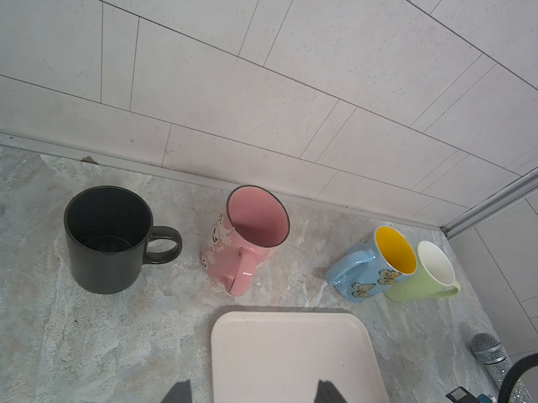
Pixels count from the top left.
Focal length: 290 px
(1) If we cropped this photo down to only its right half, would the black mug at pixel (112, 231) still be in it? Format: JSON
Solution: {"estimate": "no"}
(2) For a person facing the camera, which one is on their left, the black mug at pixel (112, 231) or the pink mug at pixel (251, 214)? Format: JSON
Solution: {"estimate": "the pink mug"}
